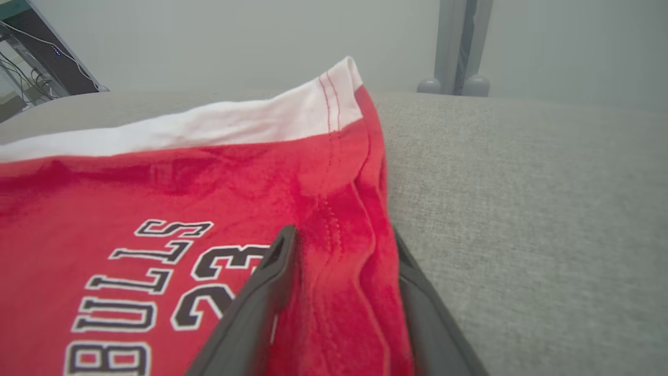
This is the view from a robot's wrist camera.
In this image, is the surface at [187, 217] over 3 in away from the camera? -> yes
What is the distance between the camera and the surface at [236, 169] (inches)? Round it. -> Its depth is about 5 in.
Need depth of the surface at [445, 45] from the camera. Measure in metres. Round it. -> I'd estimate 0.39 m.
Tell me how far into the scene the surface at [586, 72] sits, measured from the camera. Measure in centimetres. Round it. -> Depth: 34 cm.
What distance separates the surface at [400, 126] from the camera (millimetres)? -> Roughly 151 mm.
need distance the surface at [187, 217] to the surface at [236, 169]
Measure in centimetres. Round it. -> Estimated: 3 cm.
